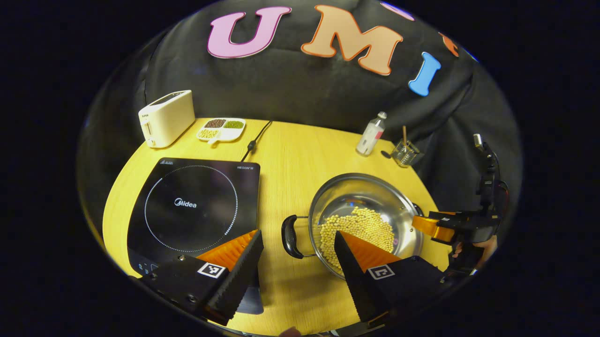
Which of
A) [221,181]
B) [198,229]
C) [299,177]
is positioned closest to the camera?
[198,229]

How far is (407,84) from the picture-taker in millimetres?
385

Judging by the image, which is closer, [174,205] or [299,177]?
[174,205]

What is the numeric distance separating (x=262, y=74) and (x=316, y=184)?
1.420 feet

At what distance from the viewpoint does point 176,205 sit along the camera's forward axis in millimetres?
190

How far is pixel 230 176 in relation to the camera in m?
0.27

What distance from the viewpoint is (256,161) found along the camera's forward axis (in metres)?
0.38

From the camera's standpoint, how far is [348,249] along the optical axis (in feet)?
0.35

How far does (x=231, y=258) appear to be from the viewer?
0.286 ft

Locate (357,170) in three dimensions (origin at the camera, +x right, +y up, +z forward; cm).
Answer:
(17.5, 0.0, 43.0)

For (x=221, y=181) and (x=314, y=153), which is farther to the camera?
(x=314, y=153)

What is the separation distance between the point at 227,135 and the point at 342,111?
0.43 meters

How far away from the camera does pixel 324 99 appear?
1.575 feet

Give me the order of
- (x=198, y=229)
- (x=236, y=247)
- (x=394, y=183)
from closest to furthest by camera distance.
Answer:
(x=236, y=247) → (x=198, y=229) → (x=394, y=183)

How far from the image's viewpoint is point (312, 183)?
362mm

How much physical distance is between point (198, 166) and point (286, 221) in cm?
22.4

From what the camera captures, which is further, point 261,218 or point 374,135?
point 374,135

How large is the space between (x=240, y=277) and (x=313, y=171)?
1.124ft

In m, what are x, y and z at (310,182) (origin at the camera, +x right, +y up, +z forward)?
(0.025, -0.034, 0.362)

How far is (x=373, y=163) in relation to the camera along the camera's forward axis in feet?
1.56

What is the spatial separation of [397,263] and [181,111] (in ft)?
2.01

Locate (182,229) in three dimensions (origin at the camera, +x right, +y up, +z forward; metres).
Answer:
(-0.186, -0.106, 0.165)

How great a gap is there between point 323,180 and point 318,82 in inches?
14.55
